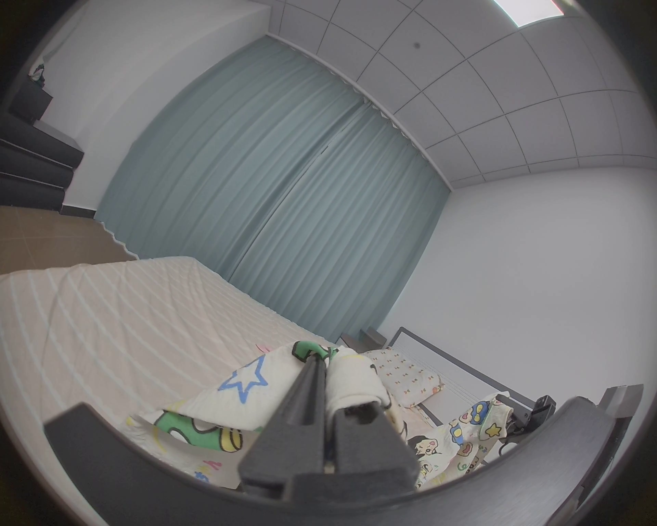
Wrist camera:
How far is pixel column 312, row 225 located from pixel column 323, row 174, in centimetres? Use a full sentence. The actual distance between pixel column 312, row 225 and pixel column 323, row 174 is close to 51.7 centimetres.
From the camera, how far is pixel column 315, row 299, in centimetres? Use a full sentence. The camera sees pixel column 315, row 299 at a depth of 171.4 centimetres.
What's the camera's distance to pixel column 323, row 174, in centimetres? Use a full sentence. The depth of pixel column 323, row 174 is 160.4 centimetres.
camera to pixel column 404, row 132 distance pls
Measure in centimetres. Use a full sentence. Pixel column 404, row 132 has a depth from the camera of 183.0 centimetres.
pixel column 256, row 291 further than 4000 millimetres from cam nope
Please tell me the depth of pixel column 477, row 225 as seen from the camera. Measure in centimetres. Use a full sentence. The camera sees pixel column 477, row 225 at a depth of 152.7 centimetres.
